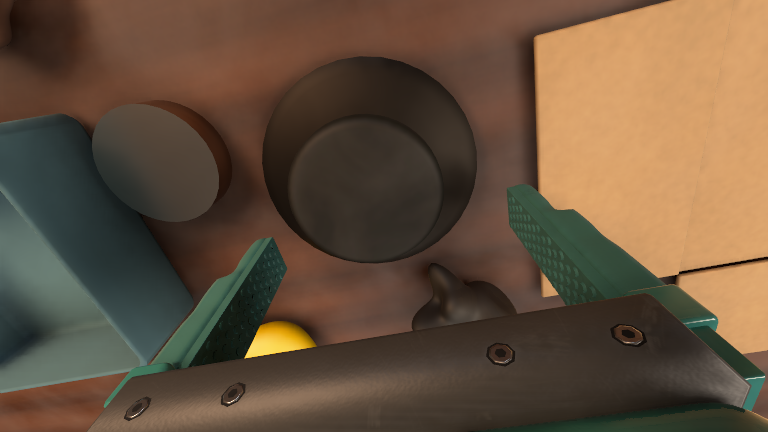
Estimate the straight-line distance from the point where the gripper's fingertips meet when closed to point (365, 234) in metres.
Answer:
0.014

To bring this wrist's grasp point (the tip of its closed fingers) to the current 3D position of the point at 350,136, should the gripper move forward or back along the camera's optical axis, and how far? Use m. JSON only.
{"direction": "back", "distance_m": 0.029}

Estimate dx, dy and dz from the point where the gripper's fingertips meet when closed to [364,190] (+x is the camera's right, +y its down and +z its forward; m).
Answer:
(-0.011, -0.018, -0.019)

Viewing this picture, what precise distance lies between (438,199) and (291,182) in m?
0.062

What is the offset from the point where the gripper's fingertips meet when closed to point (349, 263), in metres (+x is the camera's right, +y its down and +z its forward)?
(-0.024, 0.023, 0.046)

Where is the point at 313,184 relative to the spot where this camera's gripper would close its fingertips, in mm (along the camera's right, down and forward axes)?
(-32, -20, -20)

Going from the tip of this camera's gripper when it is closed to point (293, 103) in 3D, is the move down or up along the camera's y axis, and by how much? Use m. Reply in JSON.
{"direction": "up", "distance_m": 0.059}

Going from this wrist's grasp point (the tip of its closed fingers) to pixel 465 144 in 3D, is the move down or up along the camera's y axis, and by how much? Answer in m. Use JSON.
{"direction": "up", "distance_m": 0.042}

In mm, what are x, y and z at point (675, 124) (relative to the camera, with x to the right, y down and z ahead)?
(139, -44, 152)

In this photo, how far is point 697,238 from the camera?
183 millimetres

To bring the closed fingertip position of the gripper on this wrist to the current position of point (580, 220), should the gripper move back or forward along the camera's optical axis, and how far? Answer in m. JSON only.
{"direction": "back", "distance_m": 0.047}

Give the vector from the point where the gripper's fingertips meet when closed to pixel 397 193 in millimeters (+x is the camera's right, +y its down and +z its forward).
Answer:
(3, -17, -18)

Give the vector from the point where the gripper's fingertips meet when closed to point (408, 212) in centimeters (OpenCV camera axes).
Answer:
(0.8, -0.9, -1.5)

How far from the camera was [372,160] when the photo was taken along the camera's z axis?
12.8cm

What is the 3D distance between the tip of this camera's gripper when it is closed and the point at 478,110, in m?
0.074

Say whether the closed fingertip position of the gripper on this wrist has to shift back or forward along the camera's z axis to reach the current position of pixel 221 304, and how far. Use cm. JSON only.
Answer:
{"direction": "back", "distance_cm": 4.0}

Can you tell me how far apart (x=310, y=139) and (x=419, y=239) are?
0.064 meters

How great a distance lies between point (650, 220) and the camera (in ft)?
0.573

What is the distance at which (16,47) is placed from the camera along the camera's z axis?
0.148 metres

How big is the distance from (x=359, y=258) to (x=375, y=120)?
6.3 cm
